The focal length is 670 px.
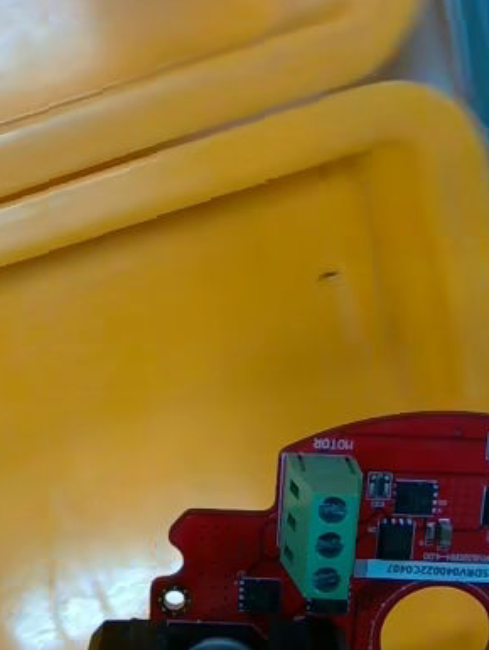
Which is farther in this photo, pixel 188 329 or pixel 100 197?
pixel 188 329

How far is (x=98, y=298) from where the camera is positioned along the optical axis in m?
0.24

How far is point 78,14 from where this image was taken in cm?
20.9

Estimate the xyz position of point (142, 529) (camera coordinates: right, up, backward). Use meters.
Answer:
(-0.042, -0.084, -0.270)

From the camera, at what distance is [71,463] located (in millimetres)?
258

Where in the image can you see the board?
[459,613]

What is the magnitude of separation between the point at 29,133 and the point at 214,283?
0.10 metres

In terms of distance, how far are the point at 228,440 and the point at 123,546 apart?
2.54 inches

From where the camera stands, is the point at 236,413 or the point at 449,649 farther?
the point at 449,649

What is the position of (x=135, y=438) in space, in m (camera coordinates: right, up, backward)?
(-0.042, -0.044, -0.257)

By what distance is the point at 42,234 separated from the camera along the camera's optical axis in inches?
6.60

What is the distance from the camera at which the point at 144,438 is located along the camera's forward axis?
25.7 centimetres

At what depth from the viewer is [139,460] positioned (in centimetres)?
26.0

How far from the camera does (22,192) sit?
16.7cm

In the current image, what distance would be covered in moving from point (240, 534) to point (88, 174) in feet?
0.32

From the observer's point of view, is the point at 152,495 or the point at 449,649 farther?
the point at 449,649

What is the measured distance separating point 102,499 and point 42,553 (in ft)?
0.12

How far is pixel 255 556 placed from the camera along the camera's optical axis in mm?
111
